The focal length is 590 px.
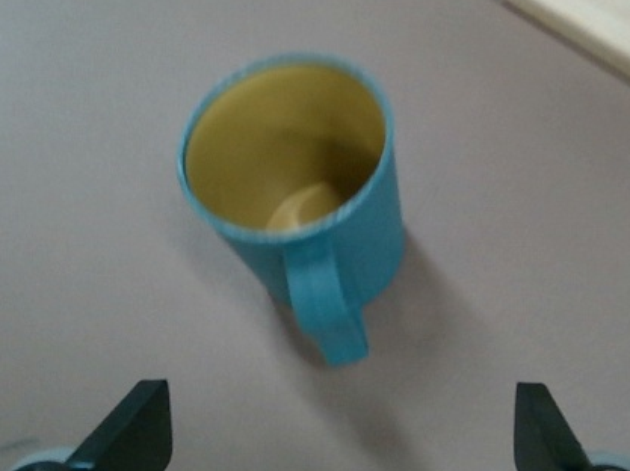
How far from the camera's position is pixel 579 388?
0.811 ft

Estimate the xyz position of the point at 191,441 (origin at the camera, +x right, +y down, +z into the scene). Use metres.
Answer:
(-0.055, 0.092, 0.276)

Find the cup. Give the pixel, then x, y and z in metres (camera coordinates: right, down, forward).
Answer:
(293, 183), at (-0.010, -0.027, 0.306)

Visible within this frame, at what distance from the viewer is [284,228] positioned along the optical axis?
1.024 ft

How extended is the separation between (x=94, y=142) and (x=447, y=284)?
0.233 meters

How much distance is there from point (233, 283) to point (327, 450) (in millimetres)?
96

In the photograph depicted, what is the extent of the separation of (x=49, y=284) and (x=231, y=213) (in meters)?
0.127

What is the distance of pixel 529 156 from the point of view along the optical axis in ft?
0.992

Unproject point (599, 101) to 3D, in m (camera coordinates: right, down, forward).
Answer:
(0.158, -0.074, 0.308)

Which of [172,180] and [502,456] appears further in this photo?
[172,180]

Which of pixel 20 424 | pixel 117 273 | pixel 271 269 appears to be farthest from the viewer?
pixel 117 273

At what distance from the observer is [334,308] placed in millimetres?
206

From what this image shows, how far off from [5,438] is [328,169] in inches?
7.80

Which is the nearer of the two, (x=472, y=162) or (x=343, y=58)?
(x=472, y=162)

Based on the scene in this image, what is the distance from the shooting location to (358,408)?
0.871 ft

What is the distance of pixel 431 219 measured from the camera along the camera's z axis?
0.299 m

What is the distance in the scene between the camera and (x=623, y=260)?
0.267m

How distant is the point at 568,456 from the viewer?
0.114 meters
